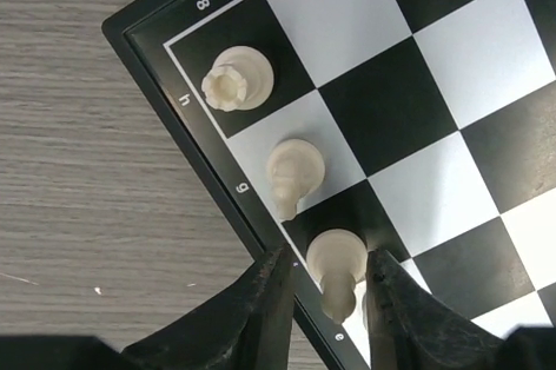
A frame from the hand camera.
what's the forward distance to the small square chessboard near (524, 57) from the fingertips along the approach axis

0.042 m.

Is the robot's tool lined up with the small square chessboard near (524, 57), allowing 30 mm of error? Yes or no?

No

